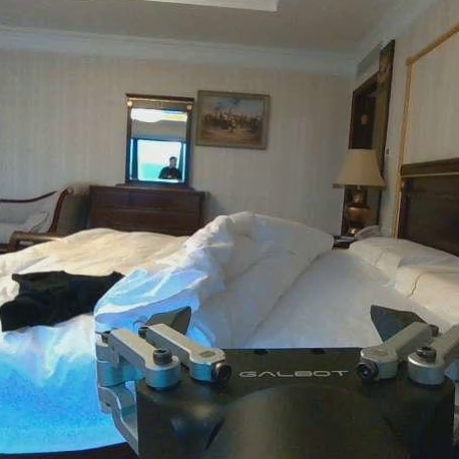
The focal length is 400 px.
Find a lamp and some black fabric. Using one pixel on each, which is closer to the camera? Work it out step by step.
Lamp: at (360, 172), depth ≈ 303.5 cm
Black fabric: at (50, 298), depth ≈ 96.2 cm
Compare the depths: 96.2 < 303.5
Closer to the camera: black fabric
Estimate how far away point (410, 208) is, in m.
2.606
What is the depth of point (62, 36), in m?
4.101
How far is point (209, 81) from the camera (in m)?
4.232
